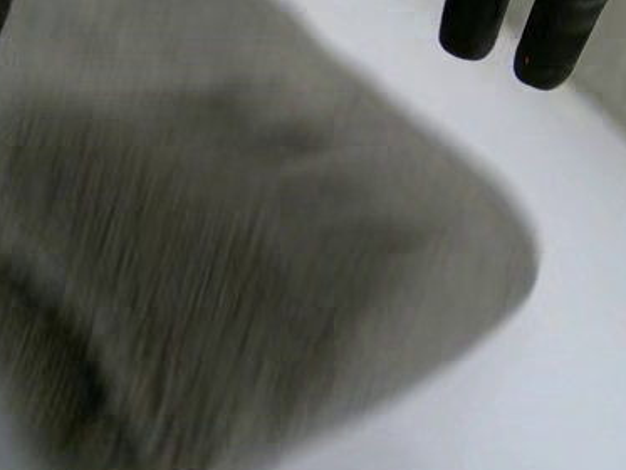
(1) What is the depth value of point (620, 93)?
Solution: approximately 0.644 m
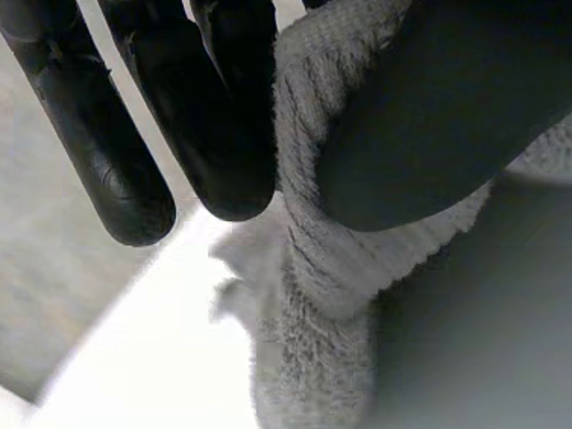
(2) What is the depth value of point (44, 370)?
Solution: approximately 0.646 m
